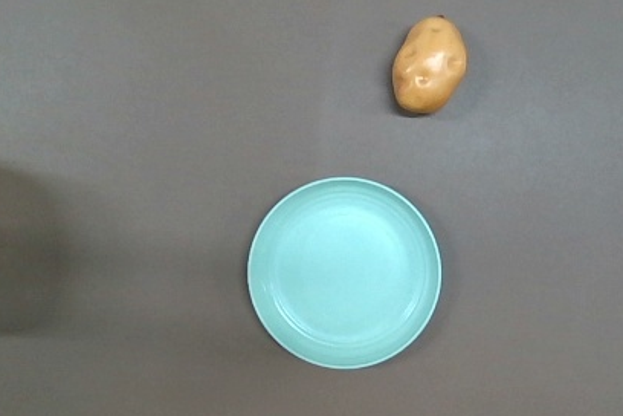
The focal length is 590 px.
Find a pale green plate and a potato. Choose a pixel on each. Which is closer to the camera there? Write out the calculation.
Pale green plate: at (342, 268), depth ≈ 61.5 cm
Potato: at (431, 58), depth ≈ 55.0 cm
Depths: 55.0 < 61.5
Answer: potato
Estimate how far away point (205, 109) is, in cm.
60.5
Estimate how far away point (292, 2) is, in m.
0.591
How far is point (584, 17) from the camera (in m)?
0.592
